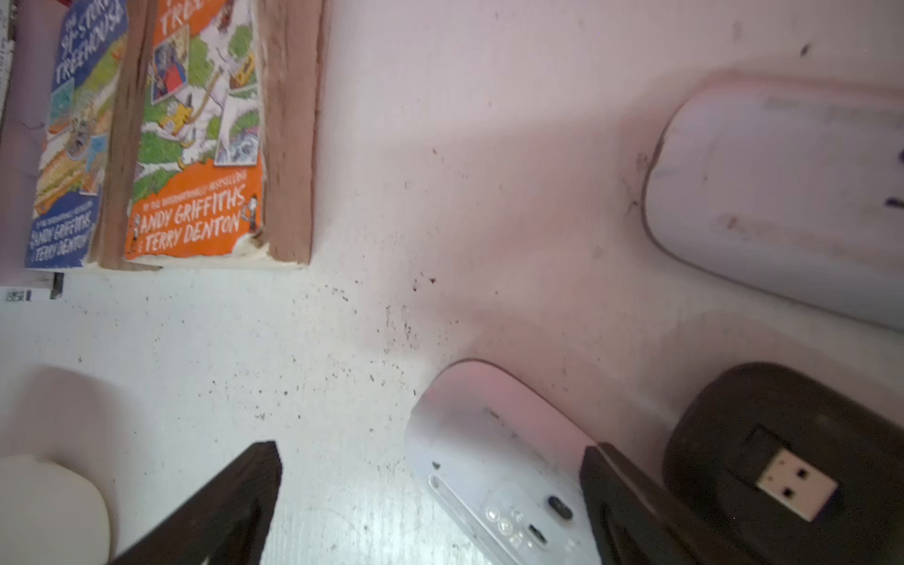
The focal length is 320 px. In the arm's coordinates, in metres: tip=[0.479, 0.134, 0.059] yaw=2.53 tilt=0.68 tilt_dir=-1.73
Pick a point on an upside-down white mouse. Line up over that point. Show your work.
Upside-down white mouse: pixel (493, 464)
Where the gripper would land: (459, 437)
Gap right in the picture: about 0.012 m
Gap up in the picture: about -0.007 m
Picture right, in the arm's axes = (cos(yaw), sin(yaw)) = (cos(2.53), sin(2.53)) = (-0.819, 0.574)
Picture up, in the arm's axes = (-sin(yaw), cos(yaw)) = (-0.574, -0.819)
Move = gap right * picture right + gap up * picture up = 0.012 * (-0.819, 0.574) + (-0.007) * (-0.574, -0.819) = (-0.006, 0.013) m
Target = tip + move = (0.479, 0.134) + (-0.006, 0.013) = (0.473, 0.147) m
Distance to move = sqrt((-0.006)^2 + 0.013^2) = 0.014 m
Already lined up (within 0.02 m)? 0.014 < 0.02, so yes
